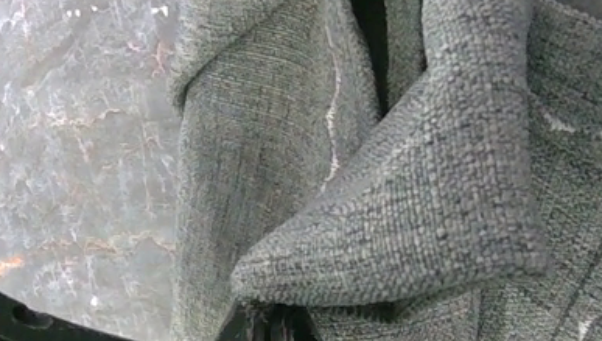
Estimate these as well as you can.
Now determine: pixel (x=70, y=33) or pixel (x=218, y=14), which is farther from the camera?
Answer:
Pixel (x=70, y=33).
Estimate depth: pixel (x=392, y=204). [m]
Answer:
0.117m.
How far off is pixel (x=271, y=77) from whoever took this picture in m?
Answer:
0.176m.
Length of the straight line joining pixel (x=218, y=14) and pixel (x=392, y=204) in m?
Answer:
0.075m.
